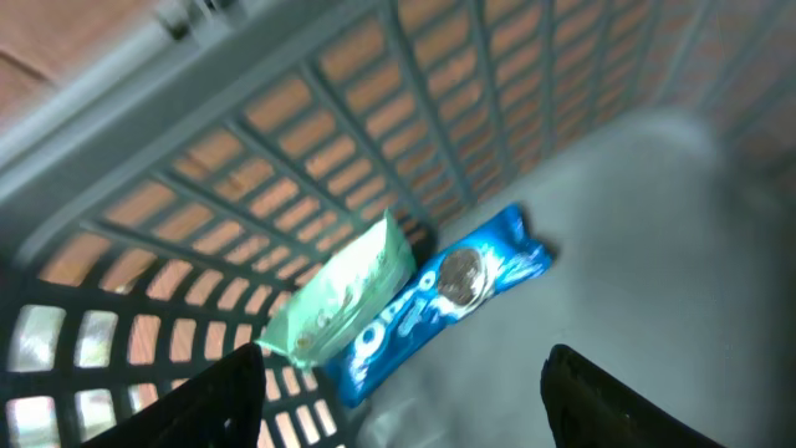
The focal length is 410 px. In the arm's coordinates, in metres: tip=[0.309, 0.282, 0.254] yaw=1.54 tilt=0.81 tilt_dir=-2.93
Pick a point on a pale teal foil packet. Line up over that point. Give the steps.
Pale teal foil packet: pixel (357, 281)
Spot straight below the gripper: (474, 363)
Error right in the picture: about -0.068 m
Error up in the picture: about 0.051 m
Picture right, in the arm's axes = (cos(yaw), sin(yaw)) = (cos(1.54), sin(1.54)) = (0.031, 1.000)
Picture up, in the arm's axes = (-sin(yaw), cos(yaw)) = (-1.000, 0.031)
Move = error right * picture right + error up * picture up = -0.068 * (0.031, 1.000) + 0.051 * (-1.000, 0.031) = (-0.053, -0.066) m
Target = tip + move = (0.309, 0.282) + (-0.053, -0.066) = (0.256, 0.216) m
Distance to move = sqrt((-0.053)^2 + (-0.066)^2) = 0.085 m
Lined up already (within 0.02 m)? 0.085 >= 0.02, so no
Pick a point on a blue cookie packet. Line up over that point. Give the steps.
Blue cookie packet: pixel (495, 256)
Spot straight below the gripper: (474, 363)
Error right in the picture: about 0.022 m
Error up in the picture: about 0.074 m
Picture right, in the arm's axes = (cos(yaw), sin(yaw)) = (cos(1.54), sin(1.54)) = (0.031, 1.000)
Picture up, in the arm's axes = (-sin(yaw), cos(yaw)) = (-1.000, 0.031)
Move = error right * picture right + error up * picture up = 0.022 * (0.031, 1.000) + 0.074 * (-1.000, 0.031) = (-0.073, 0.024) m
Target = tip + move = (0.309, 0.282) + (-0.073, 0.024) = (0.236, 0.306) m
Distance to move = sqrt((-0.073)^2 + 0.024^2) = 0.077 m
Lined up already (within 0.02 m)? 0.077 >= 0.02, so no
